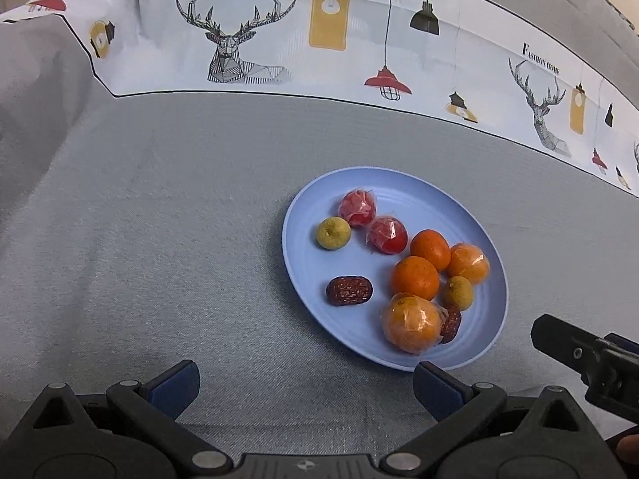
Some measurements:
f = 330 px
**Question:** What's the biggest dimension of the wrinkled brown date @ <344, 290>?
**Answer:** 34 mm

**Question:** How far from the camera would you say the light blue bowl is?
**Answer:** 308 mm

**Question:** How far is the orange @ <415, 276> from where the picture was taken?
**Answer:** 234 mm

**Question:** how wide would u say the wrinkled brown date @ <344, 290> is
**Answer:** 20 mm

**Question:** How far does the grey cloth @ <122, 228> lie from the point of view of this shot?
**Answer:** 245 mm

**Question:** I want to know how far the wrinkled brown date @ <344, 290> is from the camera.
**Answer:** 231 mm

